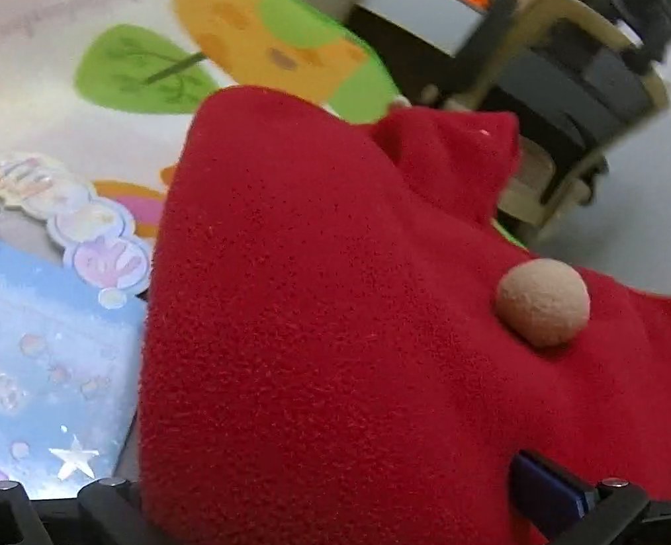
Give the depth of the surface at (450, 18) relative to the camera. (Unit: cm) Depth: 119.2 centimetres.
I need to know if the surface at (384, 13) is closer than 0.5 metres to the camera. Nope.
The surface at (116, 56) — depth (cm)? 36.5 centimetres.
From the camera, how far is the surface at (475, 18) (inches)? It's 46.5 inches away.
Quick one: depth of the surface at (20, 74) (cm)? Maybe 27.8 centimetres.
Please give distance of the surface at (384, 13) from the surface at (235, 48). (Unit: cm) approx 88.1 centimetres
